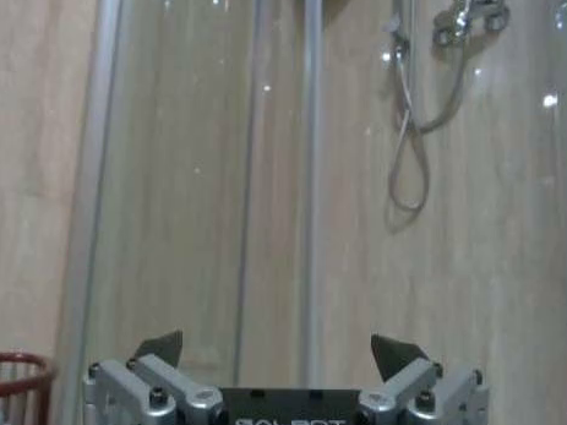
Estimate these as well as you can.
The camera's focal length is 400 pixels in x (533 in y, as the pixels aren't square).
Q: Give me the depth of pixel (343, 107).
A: 135.6 centimetres
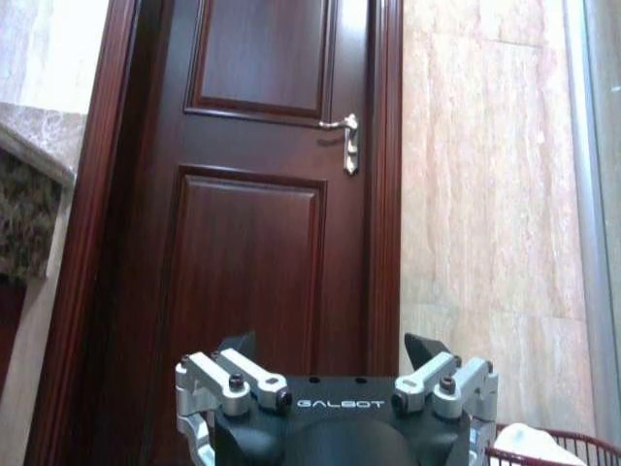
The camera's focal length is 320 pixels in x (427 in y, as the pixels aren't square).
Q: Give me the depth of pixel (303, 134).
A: 94.8 centimetres
